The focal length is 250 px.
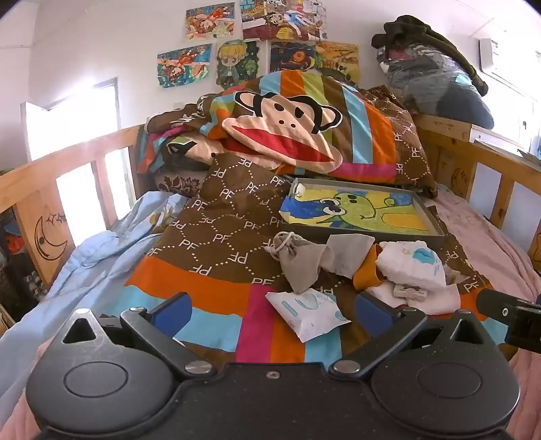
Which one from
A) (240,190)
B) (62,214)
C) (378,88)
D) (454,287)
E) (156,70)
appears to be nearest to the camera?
(454,287)

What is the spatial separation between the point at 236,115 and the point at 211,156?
14.1 cm

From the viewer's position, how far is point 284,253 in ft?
1.376

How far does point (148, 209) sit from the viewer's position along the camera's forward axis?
0.603m

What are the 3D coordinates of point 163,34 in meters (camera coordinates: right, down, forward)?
(-0.706, -1.270, 1.118)

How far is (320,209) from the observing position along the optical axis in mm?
619

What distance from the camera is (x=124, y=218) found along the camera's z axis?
0.598 metres

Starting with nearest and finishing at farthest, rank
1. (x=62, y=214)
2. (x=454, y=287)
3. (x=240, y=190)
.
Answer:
1. (x=454, y=287)
2. (x=62, y=214)
3. (x=240, y=190)

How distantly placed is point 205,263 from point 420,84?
1223 millimetres

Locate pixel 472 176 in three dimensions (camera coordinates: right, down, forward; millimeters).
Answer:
(677, -196, 651)

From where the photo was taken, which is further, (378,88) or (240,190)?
(378,88)

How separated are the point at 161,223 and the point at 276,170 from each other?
34.9cm

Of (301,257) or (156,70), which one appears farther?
(156,70)

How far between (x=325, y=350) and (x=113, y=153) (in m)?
0.682

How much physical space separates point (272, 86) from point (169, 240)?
0.665m

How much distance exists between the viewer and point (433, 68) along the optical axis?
85.2 centimetres

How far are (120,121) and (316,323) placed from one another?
1772 mm

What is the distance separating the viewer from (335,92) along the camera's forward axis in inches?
30.14

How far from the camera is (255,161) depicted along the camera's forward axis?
0.677 meters

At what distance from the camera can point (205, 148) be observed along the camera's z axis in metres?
0.650

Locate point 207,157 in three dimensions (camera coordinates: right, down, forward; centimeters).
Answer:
(-18.2, -20.7, 65.4)

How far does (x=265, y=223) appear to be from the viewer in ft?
1.822

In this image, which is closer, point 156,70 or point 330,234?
point 330,234
